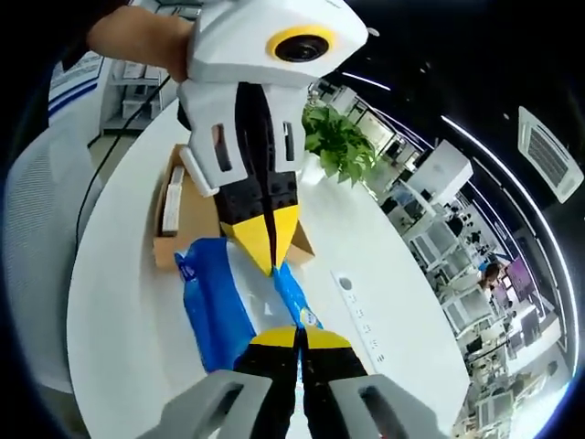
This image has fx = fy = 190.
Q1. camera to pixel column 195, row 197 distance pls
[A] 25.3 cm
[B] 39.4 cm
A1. B

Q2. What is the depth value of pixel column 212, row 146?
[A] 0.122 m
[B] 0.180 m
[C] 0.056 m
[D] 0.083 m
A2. D

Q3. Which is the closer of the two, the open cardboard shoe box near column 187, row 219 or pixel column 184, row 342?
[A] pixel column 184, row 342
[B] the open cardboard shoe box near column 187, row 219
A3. A

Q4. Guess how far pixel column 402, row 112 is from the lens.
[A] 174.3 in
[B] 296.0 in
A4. A

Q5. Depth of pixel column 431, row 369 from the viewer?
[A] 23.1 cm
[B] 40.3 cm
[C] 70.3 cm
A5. B

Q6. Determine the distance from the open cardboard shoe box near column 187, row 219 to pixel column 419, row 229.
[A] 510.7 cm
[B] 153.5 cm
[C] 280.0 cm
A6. C

